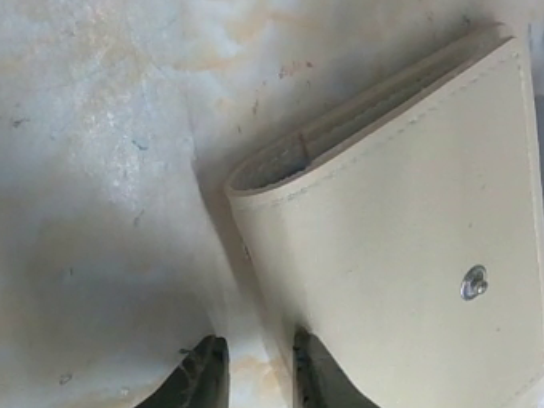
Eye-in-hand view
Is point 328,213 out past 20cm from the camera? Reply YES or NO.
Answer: NO.
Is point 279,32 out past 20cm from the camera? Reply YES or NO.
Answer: NO.
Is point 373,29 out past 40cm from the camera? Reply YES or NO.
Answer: NO.
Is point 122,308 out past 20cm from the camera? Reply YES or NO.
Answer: NO.
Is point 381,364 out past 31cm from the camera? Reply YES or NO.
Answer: NO.
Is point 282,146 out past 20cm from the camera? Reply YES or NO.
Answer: NO.
